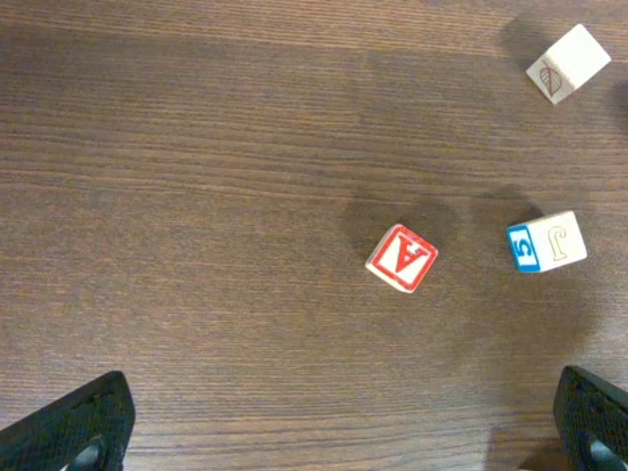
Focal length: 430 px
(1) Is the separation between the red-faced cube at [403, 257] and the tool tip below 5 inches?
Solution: no
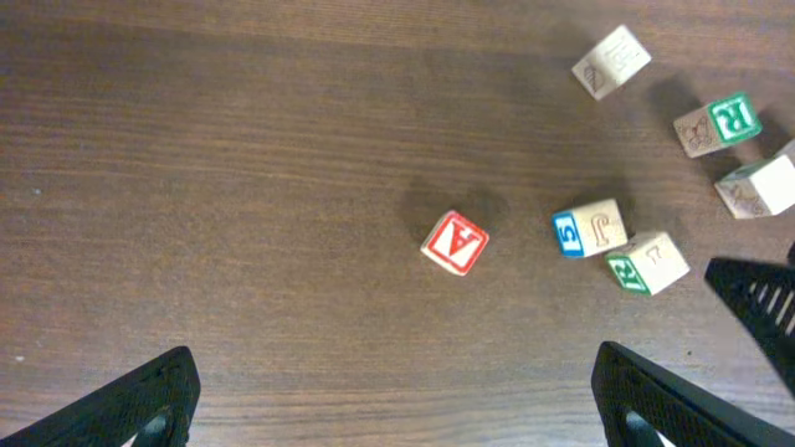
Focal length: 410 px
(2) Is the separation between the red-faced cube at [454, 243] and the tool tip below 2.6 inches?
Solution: no
